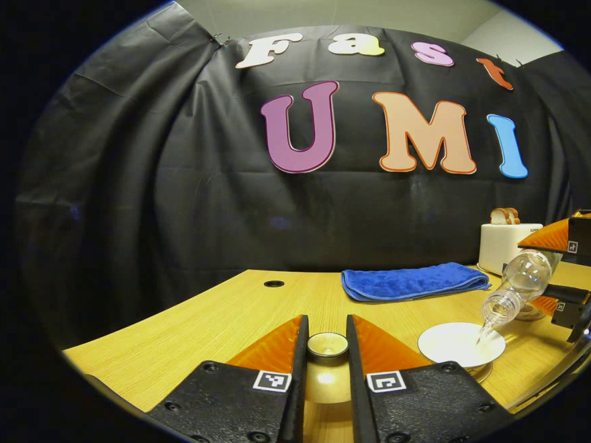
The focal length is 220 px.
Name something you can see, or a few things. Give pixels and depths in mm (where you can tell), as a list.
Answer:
- white toaster [503, 243]: 341 mm
- folded blue towel [412, 280]: 390 mm
- round coaster [529, 313]
- wooden table [202, 327]: 263 mm
- tilted bottle [518, 283]
- teacup lid [328, 344]

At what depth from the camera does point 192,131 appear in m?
0.55

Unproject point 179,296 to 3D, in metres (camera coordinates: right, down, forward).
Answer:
(-0.345, 0.239, 0.526)

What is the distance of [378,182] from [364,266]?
28.1cm

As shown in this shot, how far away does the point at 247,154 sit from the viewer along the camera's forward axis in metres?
0.63

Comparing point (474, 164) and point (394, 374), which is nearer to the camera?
point (394, 374)

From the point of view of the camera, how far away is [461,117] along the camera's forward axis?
462 millimetres

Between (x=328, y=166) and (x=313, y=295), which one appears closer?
(x=313, y=295)

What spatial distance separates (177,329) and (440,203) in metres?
0.69

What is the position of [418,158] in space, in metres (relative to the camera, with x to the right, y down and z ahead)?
(0.346, -0.212, 0.518)

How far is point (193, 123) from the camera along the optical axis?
0.54m

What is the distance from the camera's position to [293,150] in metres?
0.60

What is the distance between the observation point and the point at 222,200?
0.63m

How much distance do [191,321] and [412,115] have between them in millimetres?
784

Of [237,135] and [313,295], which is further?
[237,135]

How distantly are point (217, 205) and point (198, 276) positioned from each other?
24.6 centimetres

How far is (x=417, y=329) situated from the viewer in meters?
0.23

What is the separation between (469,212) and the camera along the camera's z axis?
0.49 m
